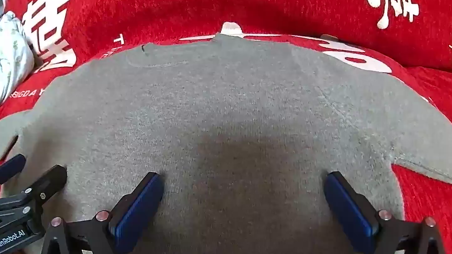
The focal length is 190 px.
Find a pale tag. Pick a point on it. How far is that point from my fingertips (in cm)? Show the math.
Where the fingertips would meet: pixel (244, 173), depth ≈ 12.9 cm
Pale tag: pixel (231, 29), depth ≈ 32.7 cm
Forward = object depth - fingertip depth = 32.7 - 12.9 = 19.8 cm
Right of the fingertips ≈ -2.3 cm
Down from the fingertips ≈ -20.3 cm
Total distance = sqrt(forward^2 + right^2 + down^2) = sqrt(19.8^2 + (-2.3)^2 + (-20.3)^2) = 28.5 cm
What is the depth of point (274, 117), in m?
0.147
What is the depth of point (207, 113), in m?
0.151
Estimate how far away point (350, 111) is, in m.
0.150
